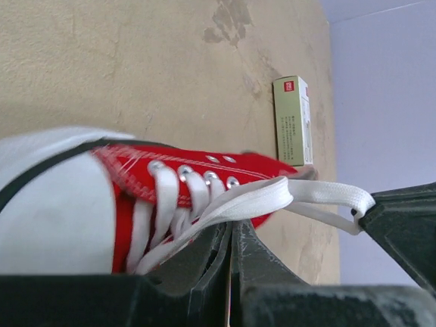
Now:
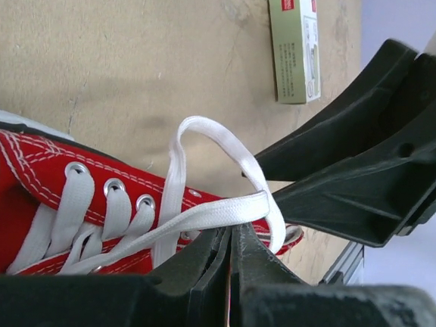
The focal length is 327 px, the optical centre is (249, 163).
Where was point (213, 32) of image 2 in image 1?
[237, 96]
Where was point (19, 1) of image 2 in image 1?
[131, 40]
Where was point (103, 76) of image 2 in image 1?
[169, 105]
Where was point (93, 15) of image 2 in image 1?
[169, 61]
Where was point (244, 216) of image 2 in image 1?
moved
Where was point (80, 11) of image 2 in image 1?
[162, 57]
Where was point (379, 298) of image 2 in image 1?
on the gripper
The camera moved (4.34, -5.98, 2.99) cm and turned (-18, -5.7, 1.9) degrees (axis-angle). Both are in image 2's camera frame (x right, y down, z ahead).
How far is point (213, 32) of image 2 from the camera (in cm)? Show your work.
Match in image 1: (237, 96)
Lens distortion: small
Without the rotation = (237, 96) rotated by (18, 5.7, -1.9) degrees = (266, -23)
Disparity in y = -23 − 32 = -55 px
Pixels from centre = -23 − 163 = -186 px
Depth = (focal length × move down − pixels from centre × move ahead) ÷ disparity = (327 × (-5.98) − (-186) × 2.99) ÷ (-55) = (-1955.46 − (-556.14)) ÷ (-55) = -1399.32 ÷ (-55) = 25.4 cm
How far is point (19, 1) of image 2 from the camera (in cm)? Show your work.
Match in image 1: (131, 40)
Lens distortion: small
Without the rotation = (131, 40) rotated by (18, 5.7, -1.9) degrees = (142, -86)
Disparity in x = 142 − 19 = 123 px
Pixels from centre = 142 − 249 = -107 px
Depth = (focal length × move right − pixels from centre × move ahead) ÷ disparity = (327 × 4.34 − (-107) × 2.99) ÷ 123 = (1419.18 − (-319.93)) ÷ 123 = 1739.11 ÷ 123 = 14.1 cm
